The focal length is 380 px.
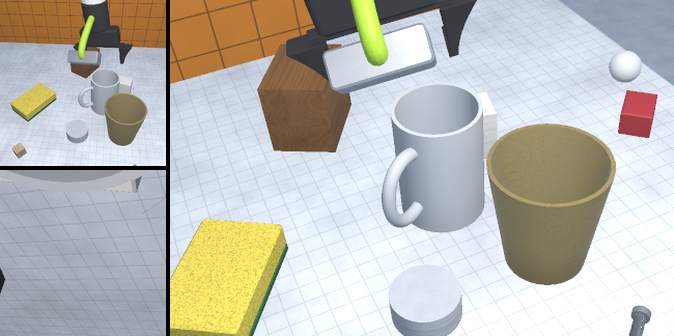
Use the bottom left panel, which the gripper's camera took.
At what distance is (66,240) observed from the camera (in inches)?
10.44

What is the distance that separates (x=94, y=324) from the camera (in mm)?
354

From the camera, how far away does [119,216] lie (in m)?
0.230

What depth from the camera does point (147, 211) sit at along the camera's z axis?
0.219m

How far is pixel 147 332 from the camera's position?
338mm
